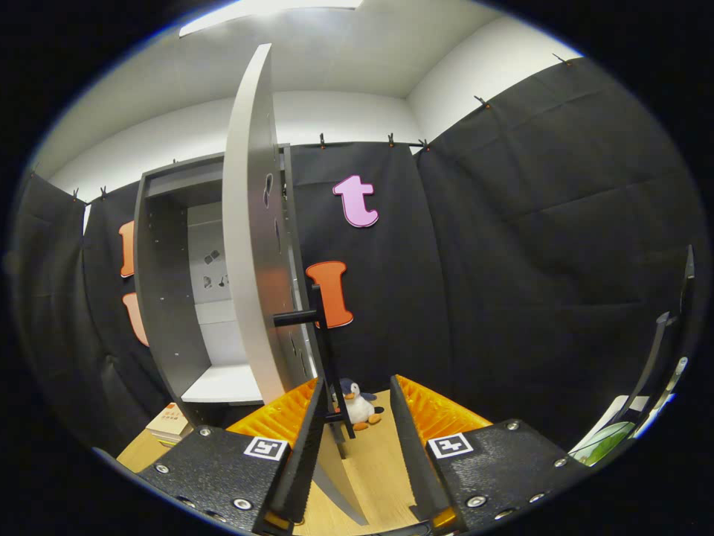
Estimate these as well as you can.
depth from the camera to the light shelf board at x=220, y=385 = 49 centimeters
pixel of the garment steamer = not found
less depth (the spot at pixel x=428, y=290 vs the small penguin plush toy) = the small penguin plush toy
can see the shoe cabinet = 1
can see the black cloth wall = 1
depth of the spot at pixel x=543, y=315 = 66 centimeters
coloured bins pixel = not in the image
